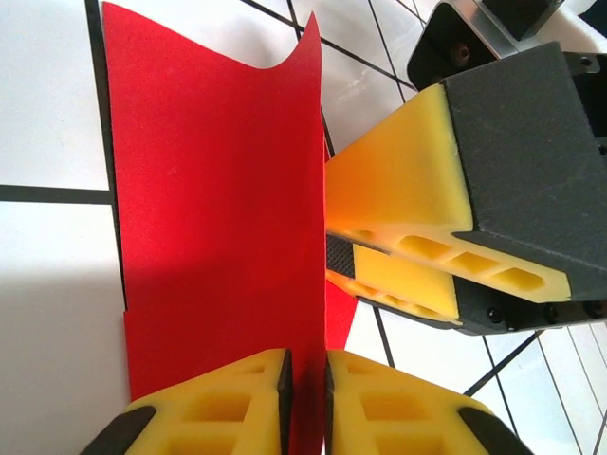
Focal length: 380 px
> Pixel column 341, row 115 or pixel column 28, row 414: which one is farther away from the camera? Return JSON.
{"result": "pixel column 341, row 115"}
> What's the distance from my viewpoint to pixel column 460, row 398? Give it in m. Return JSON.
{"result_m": 0.067}
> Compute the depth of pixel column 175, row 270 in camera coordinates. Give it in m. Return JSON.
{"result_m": 0.104}
